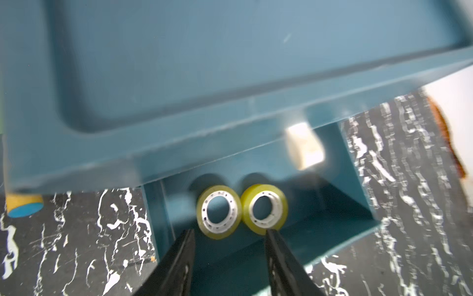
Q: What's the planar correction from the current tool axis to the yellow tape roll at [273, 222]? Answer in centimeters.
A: Right by 4.4 cm, down by 5.8 cm
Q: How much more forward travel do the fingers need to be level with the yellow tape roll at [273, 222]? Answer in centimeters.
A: 5.7 cm
